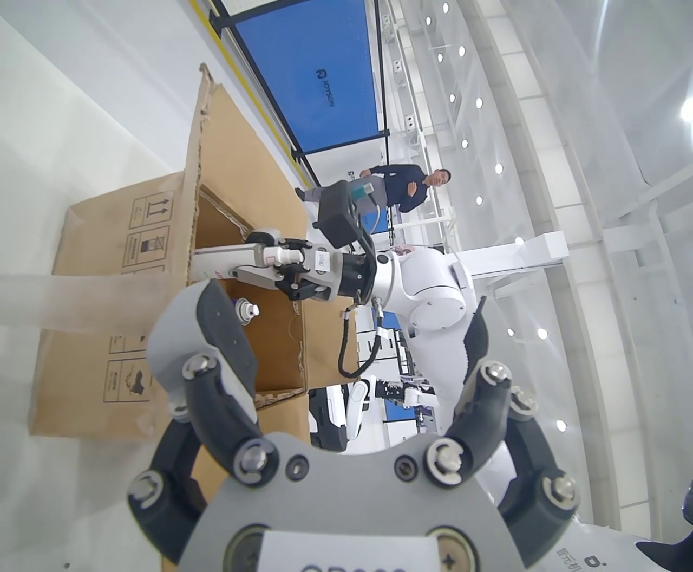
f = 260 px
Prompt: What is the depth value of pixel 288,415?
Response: 37.9 cm

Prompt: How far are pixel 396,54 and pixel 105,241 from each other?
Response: 630.4 cm

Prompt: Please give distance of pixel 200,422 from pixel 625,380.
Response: 564.2 cm

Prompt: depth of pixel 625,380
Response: 360.1 cm

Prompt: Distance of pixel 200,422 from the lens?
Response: 6.8 cm

